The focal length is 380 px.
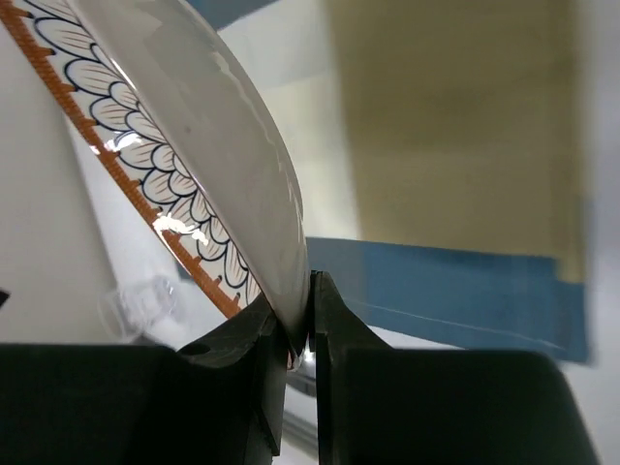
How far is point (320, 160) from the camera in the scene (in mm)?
317

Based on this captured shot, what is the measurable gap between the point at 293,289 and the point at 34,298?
0.78 m

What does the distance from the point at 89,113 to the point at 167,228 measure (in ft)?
0.25

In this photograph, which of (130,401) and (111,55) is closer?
(130,401)

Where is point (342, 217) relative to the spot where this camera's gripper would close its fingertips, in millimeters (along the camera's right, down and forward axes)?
(26, -29, 173)

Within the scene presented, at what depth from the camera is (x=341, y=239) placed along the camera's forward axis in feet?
1.08

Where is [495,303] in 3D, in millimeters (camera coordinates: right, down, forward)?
(120, 50, 256)

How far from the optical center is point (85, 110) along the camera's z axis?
208 millimetres

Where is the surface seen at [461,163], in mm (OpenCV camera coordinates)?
(92, -43, 243)

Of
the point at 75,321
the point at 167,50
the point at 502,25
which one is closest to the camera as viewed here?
the point at 167,50

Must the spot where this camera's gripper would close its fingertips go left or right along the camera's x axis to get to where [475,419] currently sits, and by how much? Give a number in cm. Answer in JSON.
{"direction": "right", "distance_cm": 1.8}

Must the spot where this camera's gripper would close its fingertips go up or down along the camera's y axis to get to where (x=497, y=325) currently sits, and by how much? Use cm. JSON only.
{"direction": "down", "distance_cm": 4.6}

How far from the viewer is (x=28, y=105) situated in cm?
66.5

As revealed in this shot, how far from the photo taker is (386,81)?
0.26 m

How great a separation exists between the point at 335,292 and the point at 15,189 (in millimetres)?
766

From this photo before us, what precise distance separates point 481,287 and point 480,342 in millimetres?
44

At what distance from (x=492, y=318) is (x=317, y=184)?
171 millimetres

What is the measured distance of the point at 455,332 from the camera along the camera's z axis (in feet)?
0.93

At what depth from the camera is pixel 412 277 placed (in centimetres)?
29.4

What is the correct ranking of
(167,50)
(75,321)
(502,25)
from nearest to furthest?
(167,50)
(502,25)
(75,321)

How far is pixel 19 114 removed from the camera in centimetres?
65.8

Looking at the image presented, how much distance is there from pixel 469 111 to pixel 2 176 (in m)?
0.76

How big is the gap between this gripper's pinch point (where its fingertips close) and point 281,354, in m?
0.04

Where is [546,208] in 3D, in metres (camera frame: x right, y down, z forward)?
(0.133, -0.012, 0.219)

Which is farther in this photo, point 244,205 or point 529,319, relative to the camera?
point 529,319

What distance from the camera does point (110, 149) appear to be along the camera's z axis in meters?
0.22
